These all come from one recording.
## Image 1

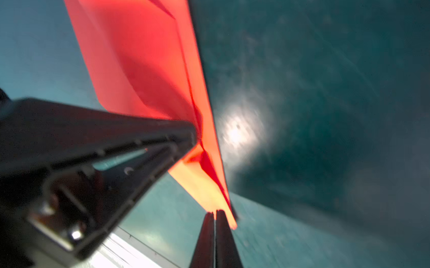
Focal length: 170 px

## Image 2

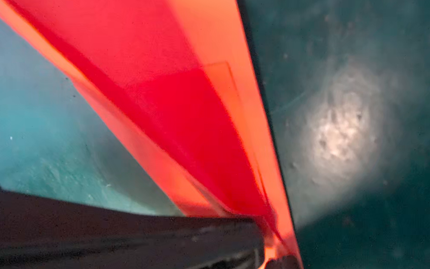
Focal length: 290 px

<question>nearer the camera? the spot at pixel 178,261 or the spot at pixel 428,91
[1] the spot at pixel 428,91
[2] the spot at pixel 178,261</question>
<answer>1</answer>
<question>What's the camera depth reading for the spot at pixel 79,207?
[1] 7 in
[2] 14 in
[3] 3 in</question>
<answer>3</answer>
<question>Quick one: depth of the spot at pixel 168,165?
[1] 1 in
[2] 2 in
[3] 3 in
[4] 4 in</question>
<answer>4</answer>
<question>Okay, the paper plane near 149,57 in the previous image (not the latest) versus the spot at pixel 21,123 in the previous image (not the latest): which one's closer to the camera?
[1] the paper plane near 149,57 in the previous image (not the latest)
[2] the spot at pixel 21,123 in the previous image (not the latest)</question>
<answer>2</answer>
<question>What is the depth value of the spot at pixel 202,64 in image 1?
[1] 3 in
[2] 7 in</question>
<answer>1</answer>
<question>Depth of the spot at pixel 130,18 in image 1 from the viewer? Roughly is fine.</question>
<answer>4 in</answer>
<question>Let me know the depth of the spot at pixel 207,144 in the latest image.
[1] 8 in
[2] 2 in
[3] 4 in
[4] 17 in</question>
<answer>3</answer>
